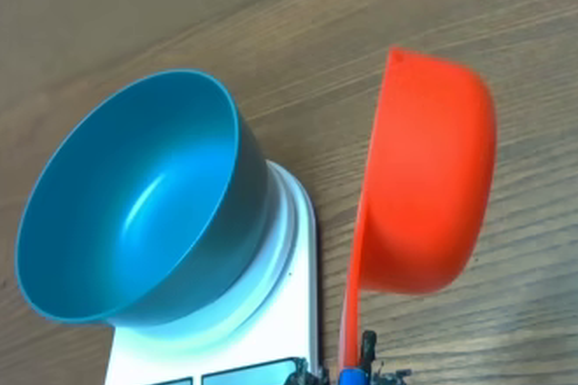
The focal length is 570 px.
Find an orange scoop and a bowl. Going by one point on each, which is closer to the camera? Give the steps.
Orange scoop: pixel (431, 147), depth ≈ 12.5 cm
Bowl: pixel (144, 216), depth ≈ 40.6 cm
Compare the depths: 12.5 < 40.6
Closer: orange scoop
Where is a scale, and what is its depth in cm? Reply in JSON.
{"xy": [202, 366], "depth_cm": 34.6}
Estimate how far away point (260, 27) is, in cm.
53.9
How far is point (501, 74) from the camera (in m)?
0.389
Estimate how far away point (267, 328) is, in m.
0.339
